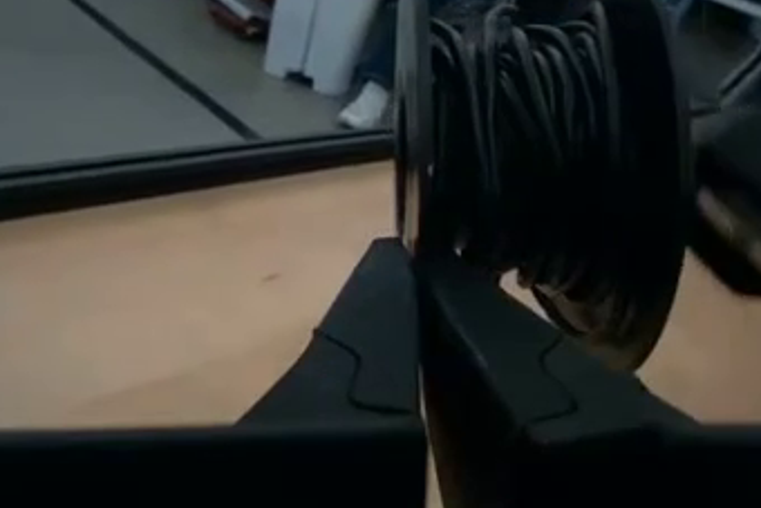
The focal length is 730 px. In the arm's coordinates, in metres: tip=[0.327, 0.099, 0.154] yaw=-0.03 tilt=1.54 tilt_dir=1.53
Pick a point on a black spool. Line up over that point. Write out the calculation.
Black spool: at (540, 124)
Going straight down, the gripper lands at: (425, 281)
Offset right in the picture ≈ 0.010 m
Offset up in the picture ≈ 0.010 m
Picture right, in the arm's axes = (cos(yaw), sin(yaw)) = (cos(-0.03), sin(-0.03)) = (1.000, -0.030)
Picture up, in the arm's axes = (-sin(yaw), cos(yaw)) = (0.030, 1.000)
Move = offset right * picture right + offset up * picture up = 0.010 * (1.000, -0.030) + 0.010 * (0.030, 1.000) = (0.010, 0.010) m
Target = tip + move = (0.327, 0.099) + (0.010, 0.010) = (0.337, 0.109) m
Length of the move = sqrt(0.010^2 + 0.010^2) = 0.014 m
Lined up already (within 0.02 m)? 0.014 < 0.02, so yes
